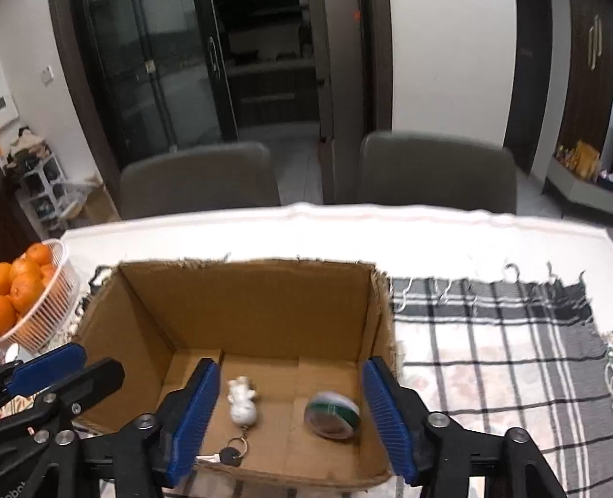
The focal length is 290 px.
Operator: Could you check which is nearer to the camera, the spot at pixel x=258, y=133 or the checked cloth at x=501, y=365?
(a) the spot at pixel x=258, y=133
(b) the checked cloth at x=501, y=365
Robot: (b) the checked cloth at x=501, y=365
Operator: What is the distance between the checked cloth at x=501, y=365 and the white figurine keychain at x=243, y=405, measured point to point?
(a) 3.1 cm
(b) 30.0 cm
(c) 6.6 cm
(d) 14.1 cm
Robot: (b) 30.0 cm
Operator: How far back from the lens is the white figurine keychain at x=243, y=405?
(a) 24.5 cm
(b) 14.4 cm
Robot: (a) 24.5 cm
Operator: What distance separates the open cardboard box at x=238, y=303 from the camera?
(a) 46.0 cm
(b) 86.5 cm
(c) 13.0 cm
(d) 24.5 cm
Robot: (d) 24.5 cm
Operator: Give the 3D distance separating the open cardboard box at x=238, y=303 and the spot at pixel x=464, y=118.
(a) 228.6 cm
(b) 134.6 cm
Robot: (b) 134.6 cm
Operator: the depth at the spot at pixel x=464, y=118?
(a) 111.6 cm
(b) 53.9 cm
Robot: (a) 111.6 cm
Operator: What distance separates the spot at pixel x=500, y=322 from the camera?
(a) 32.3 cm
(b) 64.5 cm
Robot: (a) 32.3 cm
